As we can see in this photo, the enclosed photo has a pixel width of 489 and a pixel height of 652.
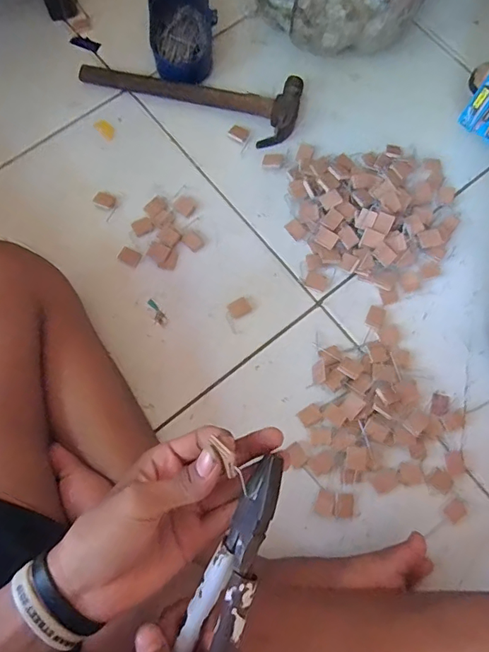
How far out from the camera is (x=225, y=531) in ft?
1.01

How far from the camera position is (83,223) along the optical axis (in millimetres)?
579

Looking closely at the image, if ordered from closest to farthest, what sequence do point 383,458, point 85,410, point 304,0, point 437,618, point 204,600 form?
point 204,600 → point 437,618 → point 85,410 → point 383,458 → point 304,0

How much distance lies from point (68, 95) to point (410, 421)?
0.59 metres

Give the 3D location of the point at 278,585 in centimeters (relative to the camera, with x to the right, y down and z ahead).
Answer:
(3.0, 23.4, 42.4)

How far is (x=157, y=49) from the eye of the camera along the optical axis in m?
0.65

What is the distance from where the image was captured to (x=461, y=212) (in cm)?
59.5

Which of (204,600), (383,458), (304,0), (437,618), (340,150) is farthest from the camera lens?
(340,150)

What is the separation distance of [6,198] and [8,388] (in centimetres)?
27.9

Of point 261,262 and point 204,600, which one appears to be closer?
point 204,600

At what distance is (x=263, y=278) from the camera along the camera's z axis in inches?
22.39

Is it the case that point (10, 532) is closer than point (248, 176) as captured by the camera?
Yes

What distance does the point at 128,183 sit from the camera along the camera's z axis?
601mm

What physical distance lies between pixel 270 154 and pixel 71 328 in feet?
1.10

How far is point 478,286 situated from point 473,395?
0.13 m

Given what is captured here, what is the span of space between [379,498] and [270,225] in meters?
0.34

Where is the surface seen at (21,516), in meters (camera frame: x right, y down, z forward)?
(-0.197, 0.168, 0.416)

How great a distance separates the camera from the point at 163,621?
1.043 ft

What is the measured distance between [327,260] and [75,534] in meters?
0.40

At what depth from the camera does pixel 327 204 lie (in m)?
0.58

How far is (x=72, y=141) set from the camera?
614mm

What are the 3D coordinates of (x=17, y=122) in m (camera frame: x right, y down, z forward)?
(-0.299, -0.267, 0.619)

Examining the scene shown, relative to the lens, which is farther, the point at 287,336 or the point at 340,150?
the point at 340,150
